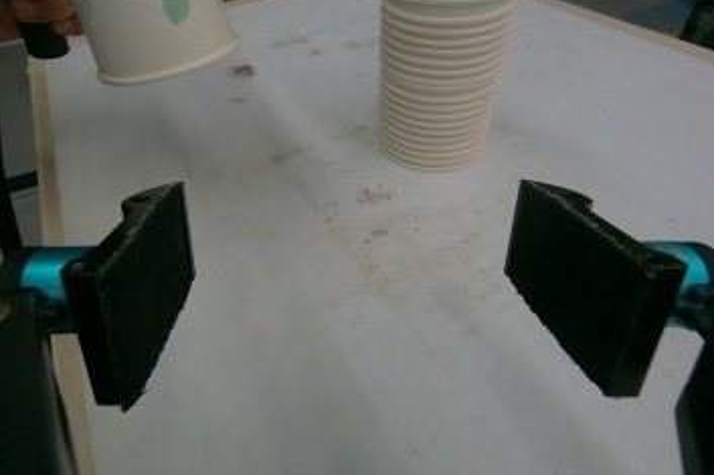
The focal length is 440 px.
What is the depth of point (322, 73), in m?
0.388
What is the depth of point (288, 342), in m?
0.201
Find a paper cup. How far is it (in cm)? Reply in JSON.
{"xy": [158, 31], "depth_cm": 18.2}
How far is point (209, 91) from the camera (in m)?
0.380
